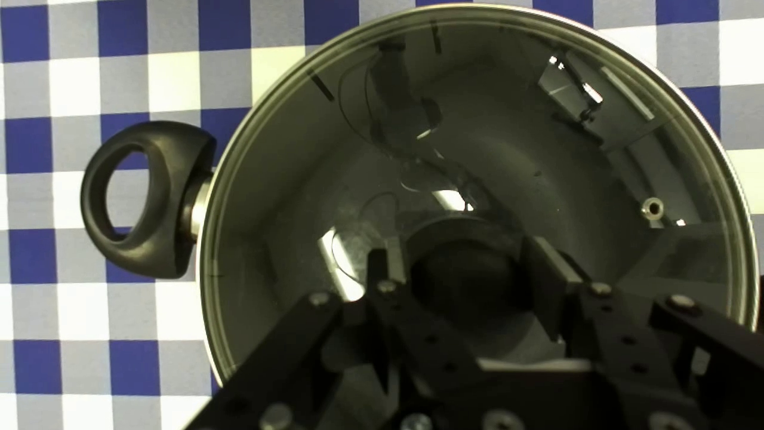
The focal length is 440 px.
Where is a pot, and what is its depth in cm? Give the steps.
Location: (470, 114)
Edge pixels: (84, 220), (724, 154)
Span in pixels = sqrt((724 - 84)^2 + (220 - 154)^2) = 643 px
Physical span: about 30.2 cm
Distance = focal length * physical span / span in pixels = 440 * 30.2 / 643 = 20.7 cm
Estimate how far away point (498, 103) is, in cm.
21.5
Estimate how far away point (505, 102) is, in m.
0.215
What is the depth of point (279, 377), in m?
0.090
